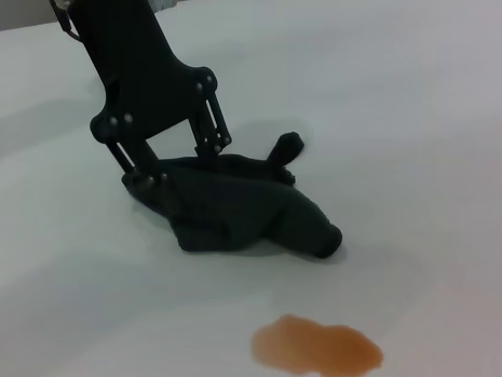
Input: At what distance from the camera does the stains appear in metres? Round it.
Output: Approximately 0.34 metres.
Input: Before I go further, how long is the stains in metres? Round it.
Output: It's about 0.07 metres long.
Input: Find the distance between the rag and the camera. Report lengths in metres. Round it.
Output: 0.38 metres.
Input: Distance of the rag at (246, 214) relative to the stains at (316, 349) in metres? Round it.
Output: 0.09 metres
